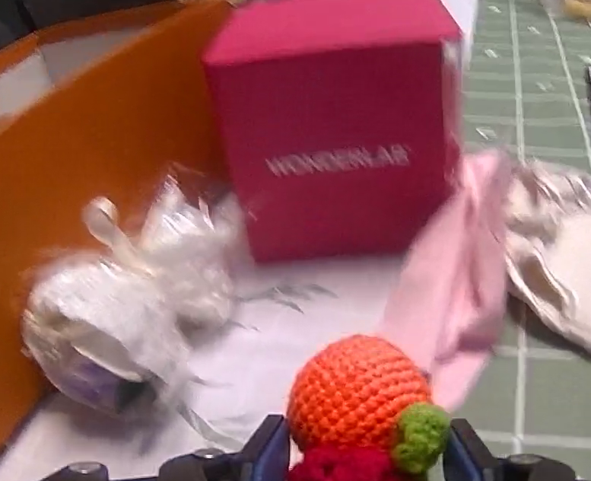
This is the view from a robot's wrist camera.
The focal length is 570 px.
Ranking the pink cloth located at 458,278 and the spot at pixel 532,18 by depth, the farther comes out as the spot at pixel 532,18.
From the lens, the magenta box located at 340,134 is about 0.265 metres away.
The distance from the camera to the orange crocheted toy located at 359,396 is 0.131 metres.
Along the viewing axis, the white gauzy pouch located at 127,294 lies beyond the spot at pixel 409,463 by 0.109 metres.
